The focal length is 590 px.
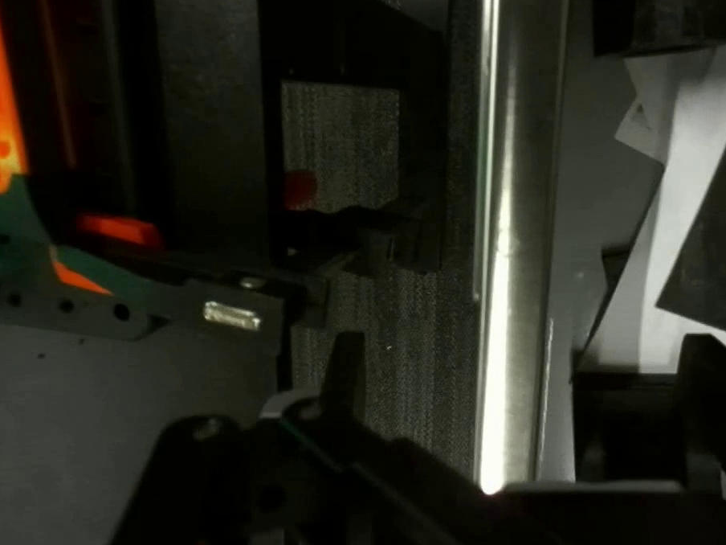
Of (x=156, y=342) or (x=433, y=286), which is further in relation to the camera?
(x=433, y=286)

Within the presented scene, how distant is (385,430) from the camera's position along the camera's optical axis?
111.7cm

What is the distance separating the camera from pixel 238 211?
0.224 meters

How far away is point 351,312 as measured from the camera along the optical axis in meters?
1.068

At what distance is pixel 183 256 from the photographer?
8.27 inches

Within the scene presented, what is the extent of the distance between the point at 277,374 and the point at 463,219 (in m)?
0.747

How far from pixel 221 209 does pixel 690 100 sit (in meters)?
0.170

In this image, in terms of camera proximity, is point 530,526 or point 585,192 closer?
point 530,526

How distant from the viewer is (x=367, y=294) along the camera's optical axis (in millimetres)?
1046

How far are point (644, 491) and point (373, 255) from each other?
181 millimetres

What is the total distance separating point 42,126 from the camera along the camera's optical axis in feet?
0.657

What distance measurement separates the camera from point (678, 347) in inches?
8.32

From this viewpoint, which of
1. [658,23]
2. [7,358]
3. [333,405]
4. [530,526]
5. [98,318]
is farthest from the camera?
[7,358]

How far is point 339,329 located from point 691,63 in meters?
0.929

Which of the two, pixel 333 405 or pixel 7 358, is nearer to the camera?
pixel 333 405

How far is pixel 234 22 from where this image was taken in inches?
8.03

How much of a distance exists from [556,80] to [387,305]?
2.857 ft

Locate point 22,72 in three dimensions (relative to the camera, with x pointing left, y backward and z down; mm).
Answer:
(105, -192, -62)

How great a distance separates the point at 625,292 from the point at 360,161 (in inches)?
31.29

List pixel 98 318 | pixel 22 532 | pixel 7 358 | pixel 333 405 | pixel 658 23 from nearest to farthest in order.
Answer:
1. pixel 333 405
2. pixel 658 23
3. pixel 98 318
4. pixel 7 358
5. pixel 22 532

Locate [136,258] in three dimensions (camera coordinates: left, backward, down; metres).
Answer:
(0.076, -0.206, -0.005)

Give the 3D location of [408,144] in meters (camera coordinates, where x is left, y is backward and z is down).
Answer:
(-0.070, -0.897, -0.196)

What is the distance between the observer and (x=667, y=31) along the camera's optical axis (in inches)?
6.06
